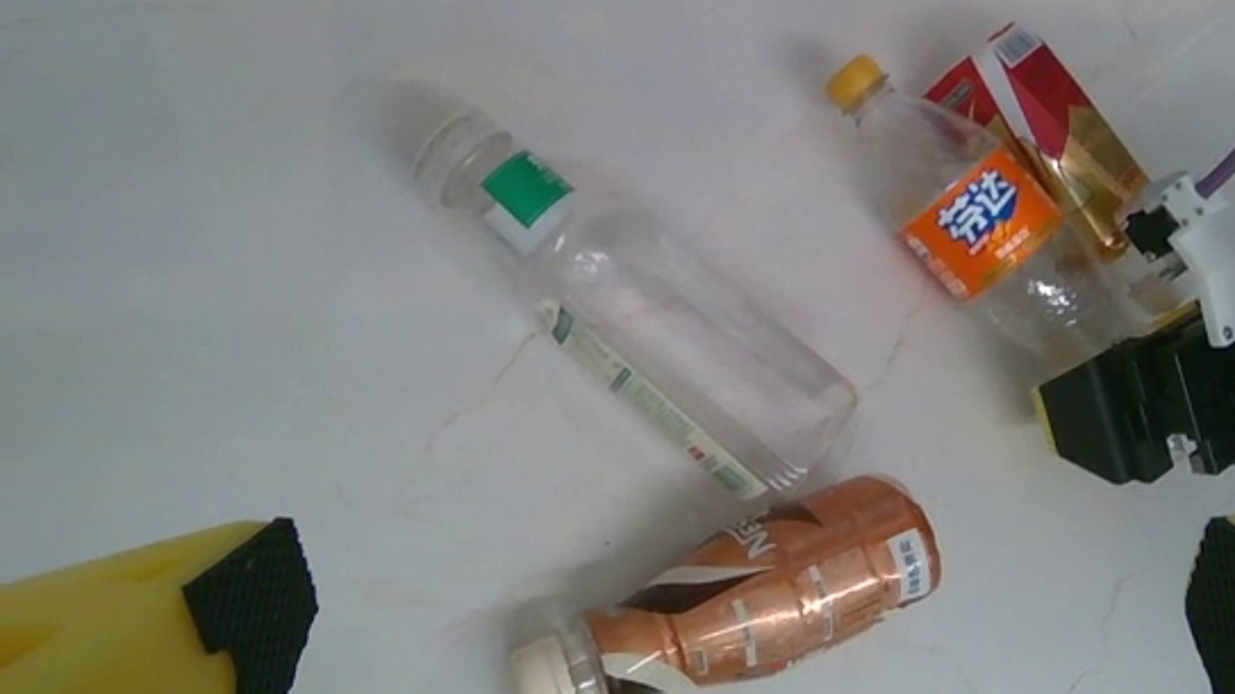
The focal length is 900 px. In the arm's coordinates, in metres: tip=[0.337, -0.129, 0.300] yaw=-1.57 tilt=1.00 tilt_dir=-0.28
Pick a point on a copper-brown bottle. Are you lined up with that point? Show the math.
Copper-brown bottle: pixel (763, 608)
Where the gripper would land if it went straight down: (436, 670)
Offset right in the picture ≈ 0.106 m
Offset up in the picture ≈ 0.020 m
Picture right, in the arm's axes = (cos(yaw), sin(yaw)) = (cos(-1.57), sin(-1.57)) = (0.001, -1.000)
Picture up, in the arm's axes = (-sin(yaw), cos(yaw)) = (1.000, 0.001)
Move = offset right × picture right + offset up × picture up = 0.106 × (0.001, -1.000) + 0.020 × (1.000, 0.001) = (0.020, -0.106) m
Target = tip + move = (0.337, -0.129) + (0.020, -0.106) = (0.357, -0.235) m
Length of the move = √(0.020² + (-0.106)²) = 0.108 m
Lined up (within 0.02 m)? 0.108 ≥ 0.02, so no
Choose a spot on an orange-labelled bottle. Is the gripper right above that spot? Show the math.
Orange-labelled bottle: pixel (983, 224)
Where the gripper would land if it went straight down: (436, 670)
Offset right in the picture ≈ 0.231 m
Offset up in the picture ≈ 0.205 m
Picture right, in the arm's axes = (cos(yaw), sin(yaw)) = (cos(-1.57), sin(-1.57)) = (0.001, -1.000)
Picture up, in the arm's axes = (-sin(yaw), cos(yaw)) = (1.000, 0.001)
Move = offset right × picture right + offset up × picture up = 0.231 × (0.001, -1.000) + 0.205 × (1.000, 0.001) = (0.205, -0.231) m
Target = tip + move = (0.337, -0.129) + (0.205, -0.231) = (0.542, -0.360) m
Length of the move = √(0.205² + (-0.231)²) = 0.309 m
Lined up (within 0.02 m)? 0.309 ≥ 0.02, so no
